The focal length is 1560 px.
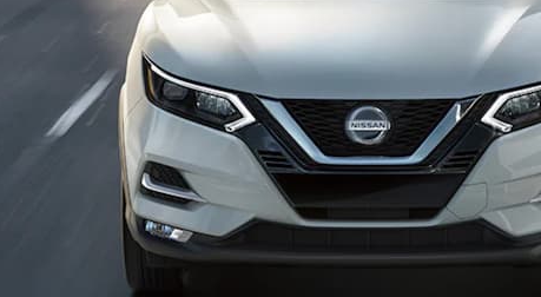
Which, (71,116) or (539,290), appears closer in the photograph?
(539,290)

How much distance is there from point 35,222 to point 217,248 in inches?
90.9

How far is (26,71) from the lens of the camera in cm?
1200

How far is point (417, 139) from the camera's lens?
5.09m

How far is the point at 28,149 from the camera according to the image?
9.12 metres

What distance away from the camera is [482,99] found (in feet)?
16.8

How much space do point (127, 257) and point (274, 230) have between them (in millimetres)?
918

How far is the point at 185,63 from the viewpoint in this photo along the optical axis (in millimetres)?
5402

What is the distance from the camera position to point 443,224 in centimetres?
511

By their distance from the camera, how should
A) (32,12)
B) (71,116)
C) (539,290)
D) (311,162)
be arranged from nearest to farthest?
(311,162) → (539,290) → (71,116) → (32,12)

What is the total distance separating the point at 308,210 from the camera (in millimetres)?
5134

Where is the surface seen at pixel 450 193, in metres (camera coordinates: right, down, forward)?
(0.59, 0.15, 5.08)

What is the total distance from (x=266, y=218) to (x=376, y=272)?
1329 mm

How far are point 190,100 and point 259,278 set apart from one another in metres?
1.21

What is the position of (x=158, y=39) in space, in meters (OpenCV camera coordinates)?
(-0.40, -0.39, 5.68)

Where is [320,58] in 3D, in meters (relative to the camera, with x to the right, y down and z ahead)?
(0.17, -0.31, 5.31)

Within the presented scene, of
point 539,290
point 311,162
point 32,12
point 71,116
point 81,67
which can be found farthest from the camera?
point 32,12

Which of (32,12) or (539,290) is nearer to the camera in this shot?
(539,290)

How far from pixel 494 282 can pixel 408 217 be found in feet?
3.74

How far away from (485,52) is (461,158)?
17.8 inches

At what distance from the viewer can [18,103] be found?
420 inches

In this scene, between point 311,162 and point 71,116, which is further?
point 71,116

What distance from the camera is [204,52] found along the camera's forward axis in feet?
17.9
